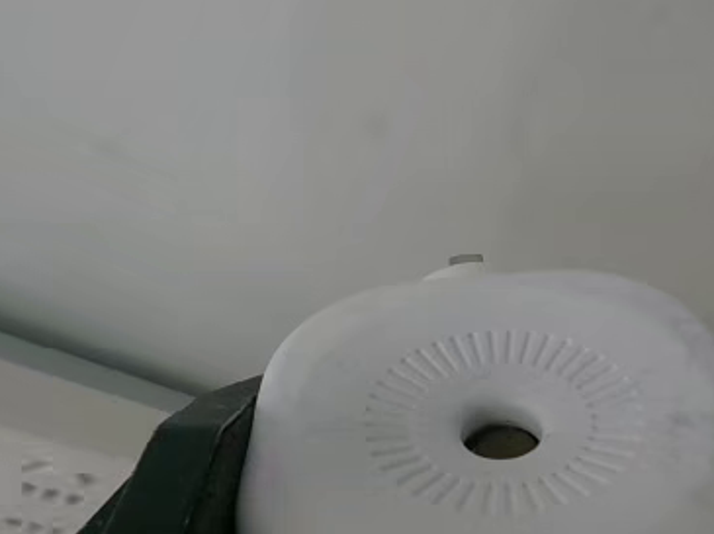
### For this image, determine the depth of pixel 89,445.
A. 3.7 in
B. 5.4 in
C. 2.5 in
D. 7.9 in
D.

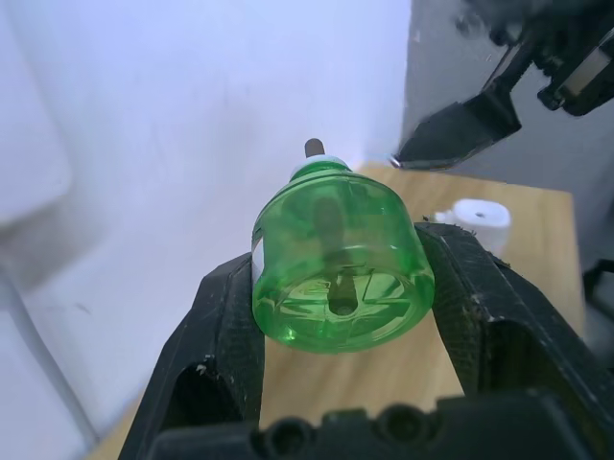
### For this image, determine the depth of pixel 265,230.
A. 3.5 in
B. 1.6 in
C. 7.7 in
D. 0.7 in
A.

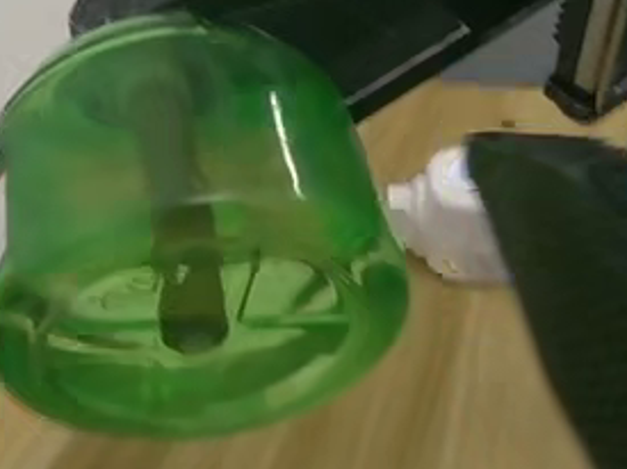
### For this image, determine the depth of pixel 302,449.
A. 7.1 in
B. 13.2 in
B.

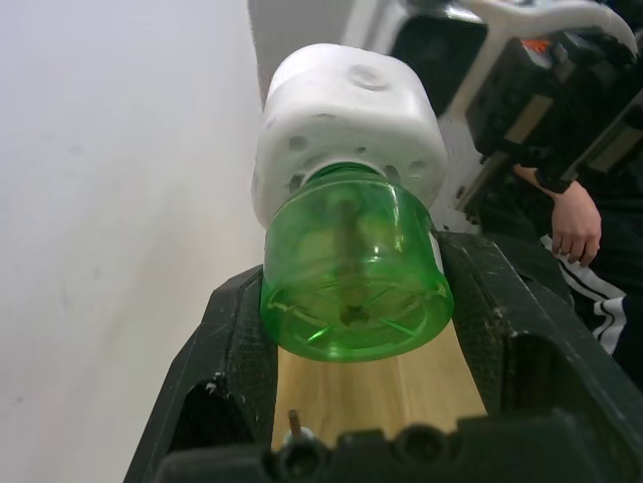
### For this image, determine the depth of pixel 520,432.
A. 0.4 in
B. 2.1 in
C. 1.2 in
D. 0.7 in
B.

